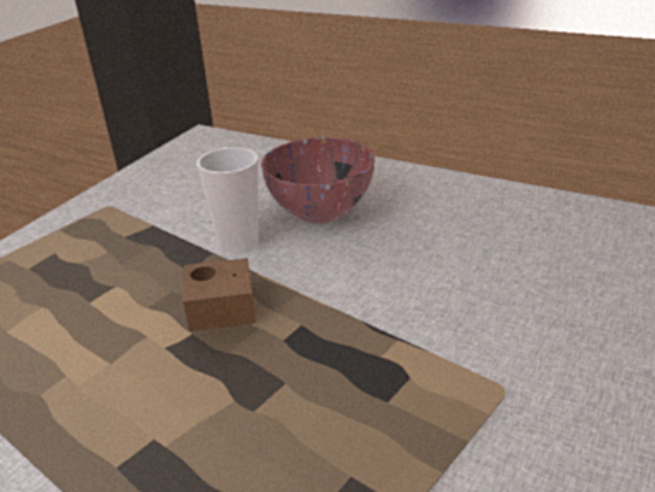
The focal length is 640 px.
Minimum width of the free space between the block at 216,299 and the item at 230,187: 0.07 meters
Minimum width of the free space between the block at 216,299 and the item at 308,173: 0.11 meters
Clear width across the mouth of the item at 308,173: 0.13 meters
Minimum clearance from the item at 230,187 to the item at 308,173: 0.02 meters
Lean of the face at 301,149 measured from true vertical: 8°
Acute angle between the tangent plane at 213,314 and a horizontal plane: 90°
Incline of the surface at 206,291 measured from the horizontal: 2°
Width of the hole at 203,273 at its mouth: 0.03 meters
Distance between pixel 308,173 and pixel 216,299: 0.30 meters
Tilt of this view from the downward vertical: 58°
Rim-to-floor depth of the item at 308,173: 0.07 meters
